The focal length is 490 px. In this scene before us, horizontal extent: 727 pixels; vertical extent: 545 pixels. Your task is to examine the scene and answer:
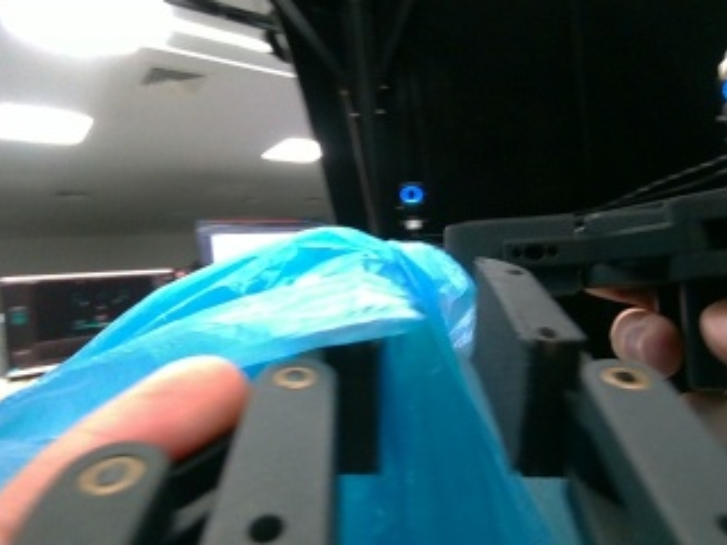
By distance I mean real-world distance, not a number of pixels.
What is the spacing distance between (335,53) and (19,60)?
7.775 ft

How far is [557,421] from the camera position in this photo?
0.241ft

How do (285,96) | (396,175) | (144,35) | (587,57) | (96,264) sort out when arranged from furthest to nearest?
1. (96,264)
2. (285,96)
3. (144,35)
4. (396,175)
5. (587,57)

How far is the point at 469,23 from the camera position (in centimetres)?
144.0

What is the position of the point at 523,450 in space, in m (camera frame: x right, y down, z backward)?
(0.025, 0.028, -0.075)

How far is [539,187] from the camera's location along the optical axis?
1309 millimetres

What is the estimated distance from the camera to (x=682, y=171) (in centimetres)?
104.3

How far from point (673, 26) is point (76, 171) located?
14.696ft

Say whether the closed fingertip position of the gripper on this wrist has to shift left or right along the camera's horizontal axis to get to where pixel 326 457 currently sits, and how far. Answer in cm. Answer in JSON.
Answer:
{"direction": "left", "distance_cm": 2.0}

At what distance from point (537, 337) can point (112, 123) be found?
421.9cm

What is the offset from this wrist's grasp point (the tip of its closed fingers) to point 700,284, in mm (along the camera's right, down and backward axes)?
(75, -3, -15)

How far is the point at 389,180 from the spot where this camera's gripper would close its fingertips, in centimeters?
160.8

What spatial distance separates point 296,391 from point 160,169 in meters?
4.816

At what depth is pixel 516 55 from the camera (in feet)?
4.375

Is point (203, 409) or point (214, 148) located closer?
point (203, 409)

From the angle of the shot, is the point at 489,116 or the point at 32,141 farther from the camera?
the point at 32,141

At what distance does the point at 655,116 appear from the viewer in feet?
3.546

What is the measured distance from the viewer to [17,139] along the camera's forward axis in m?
3.718

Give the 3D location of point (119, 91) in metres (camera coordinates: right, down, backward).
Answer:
(-1.631, -1.211, -3.344)

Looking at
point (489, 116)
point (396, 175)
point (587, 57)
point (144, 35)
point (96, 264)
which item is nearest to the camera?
point (587, 57)

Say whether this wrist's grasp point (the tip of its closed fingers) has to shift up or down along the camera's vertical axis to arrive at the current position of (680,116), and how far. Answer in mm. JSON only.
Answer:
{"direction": "up", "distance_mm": 347}

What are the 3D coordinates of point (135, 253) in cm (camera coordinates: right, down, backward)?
(-248.7, -21.1, -546.9)

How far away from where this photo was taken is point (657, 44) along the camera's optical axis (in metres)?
1.060

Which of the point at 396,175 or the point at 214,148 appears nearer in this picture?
the point at 396,175

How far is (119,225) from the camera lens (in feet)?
17.739

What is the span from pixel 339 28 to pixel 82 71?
222.1 centimetres

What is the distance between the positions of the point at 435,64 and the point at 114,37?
1537 millimetres
